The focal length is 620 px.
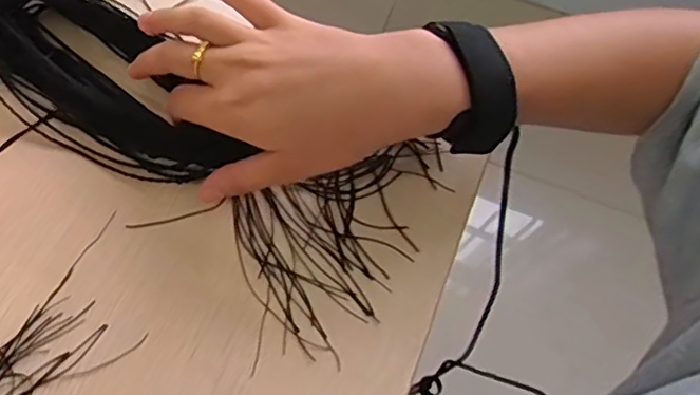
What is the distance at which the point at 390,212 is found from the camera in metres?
0.380

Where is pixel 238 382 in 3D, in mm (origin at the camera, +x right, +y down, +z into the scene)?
(-60, 95, 326)

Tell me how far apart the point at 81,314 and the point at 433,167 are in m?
0.223

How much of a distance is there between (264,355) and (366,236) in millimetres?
90

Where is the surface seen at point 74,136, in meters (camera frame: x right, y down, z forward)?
(-0.171, -0.037, 0.358)

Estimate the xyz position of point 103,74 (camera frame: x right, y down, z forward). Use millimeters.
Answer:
(-164, -81, 383)

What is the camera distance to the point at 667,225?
37.2 centimetres

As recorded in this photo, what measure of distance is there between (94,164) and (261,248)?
11.4cm

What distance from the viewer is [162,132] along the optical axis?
365mm

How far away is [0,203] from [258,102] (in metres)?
0.172

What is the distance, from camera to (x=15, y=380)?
0.991 ft

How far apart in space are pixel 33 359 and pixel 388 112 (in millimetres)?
222

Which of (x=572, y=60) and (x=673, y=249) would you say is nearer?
(x=572, y=60)

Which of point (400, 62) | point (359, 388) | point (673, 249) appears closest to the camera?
point (400, 62)

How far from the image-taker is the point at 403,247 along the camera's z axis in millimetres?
372

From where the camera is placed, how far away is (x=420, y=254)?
37.2 centimetres

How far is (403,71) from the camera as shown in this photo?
0.298m

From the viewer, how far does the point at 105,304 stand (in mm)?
325

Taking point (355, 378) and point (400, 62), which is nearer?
point (400, 62)

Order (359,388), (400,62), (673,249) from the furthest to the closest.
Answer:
1. (673,249)
2. (359,388)
3. (400,62)

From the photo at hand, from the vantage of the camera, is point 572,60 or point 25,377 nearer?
point 25,377

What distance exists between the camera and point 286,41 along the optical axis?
0.316 meters

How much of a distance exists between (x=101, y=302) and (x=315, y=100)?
0.525 feet
